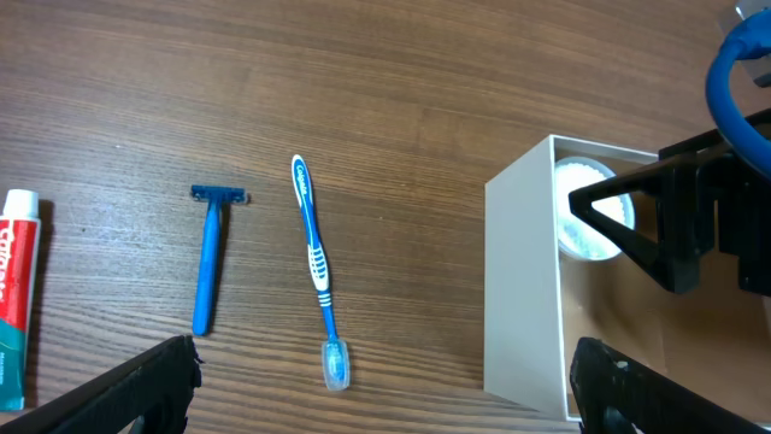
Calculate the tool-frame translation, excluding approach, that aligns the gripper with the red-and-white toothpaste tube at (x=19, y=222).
left 0.249 m, down 0.046 m
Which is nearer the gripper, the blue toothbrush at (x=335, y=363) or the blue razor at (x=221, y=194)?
blue toothbrush
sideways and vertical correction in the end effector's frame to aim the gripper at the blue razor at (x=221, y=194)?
left 0.128 m, down 0.045 m
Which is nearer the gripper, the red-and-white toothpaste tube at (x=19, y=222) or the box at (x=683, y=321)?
red-and-white toothpaste tube
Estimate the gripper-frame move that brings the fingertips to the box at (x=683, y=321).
right 0.290 m, down 0.183 m, forward 0.225 m
